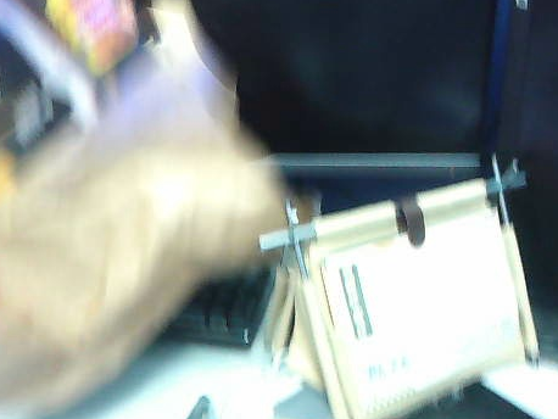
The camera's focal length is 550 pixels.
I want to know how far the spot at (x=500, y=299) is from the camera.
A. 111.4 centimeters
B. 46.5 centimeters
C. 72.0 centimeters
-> B
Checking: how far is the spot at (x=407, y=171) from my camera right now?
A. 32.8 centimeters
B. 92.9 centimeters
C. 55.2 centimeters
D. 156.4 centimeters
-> C
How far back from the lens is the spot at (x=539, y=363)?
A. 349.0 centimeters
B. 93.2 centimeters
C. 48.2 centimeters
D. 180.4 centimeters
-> C
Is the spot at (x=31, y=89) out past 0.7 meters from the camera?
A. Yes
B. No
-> B
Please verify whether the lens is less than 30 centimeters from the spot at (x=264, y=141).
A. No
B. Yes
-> A
